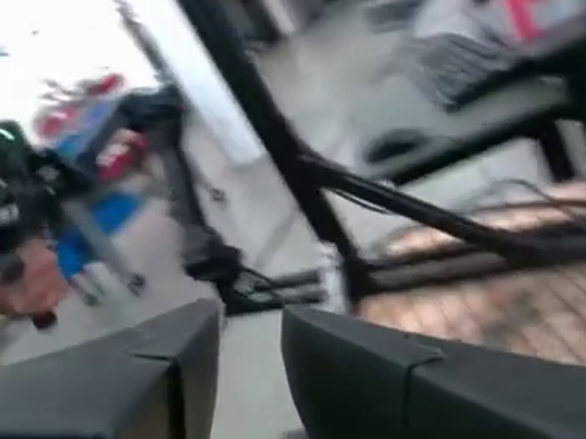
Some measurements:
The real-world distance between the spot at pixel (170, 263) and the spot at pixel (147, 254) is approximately 54 centimetres.
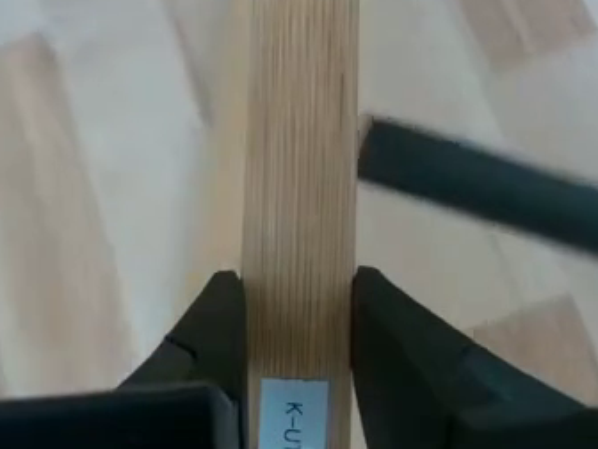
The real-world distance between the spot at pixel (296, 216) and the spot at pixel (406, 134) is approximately 10 centimetres.
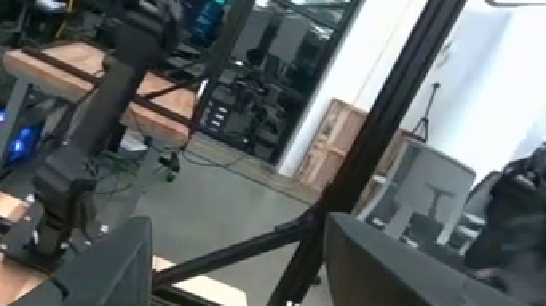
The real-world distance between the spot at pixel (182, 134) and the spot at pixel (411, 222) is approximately 177 centimetres.
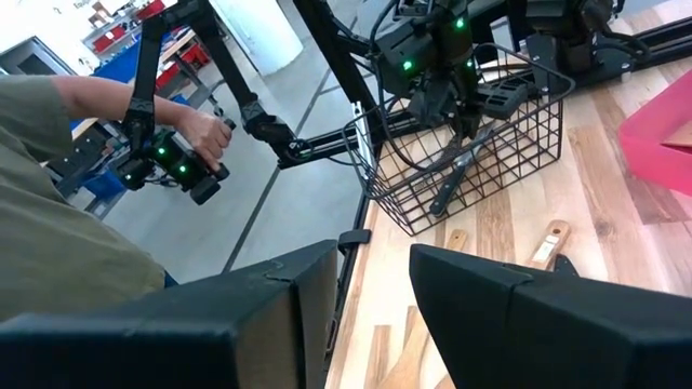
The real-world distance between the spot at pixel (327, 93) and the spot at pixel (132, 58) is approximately 178 centimetres.
